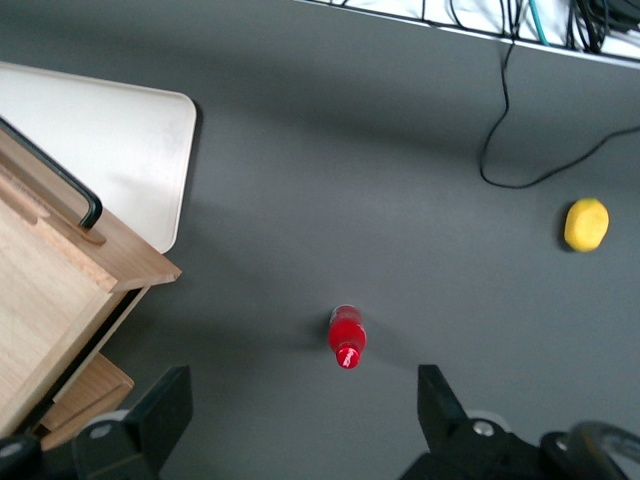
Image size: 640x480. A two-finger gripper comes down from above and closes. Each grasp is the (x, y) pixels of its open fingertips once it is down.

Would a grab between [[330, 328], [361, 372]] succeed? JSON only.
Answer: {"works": true}

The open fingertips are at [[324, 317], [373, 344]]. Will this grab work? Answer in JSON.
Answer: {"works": false, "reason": "slips"}

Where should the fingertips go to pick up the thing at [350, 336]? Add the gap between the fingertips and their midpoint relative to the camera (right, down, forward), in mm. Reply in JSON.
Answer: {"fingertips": [[325, 346], [368, 341]], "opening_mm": 55, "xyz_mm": [27, 132, 488]}

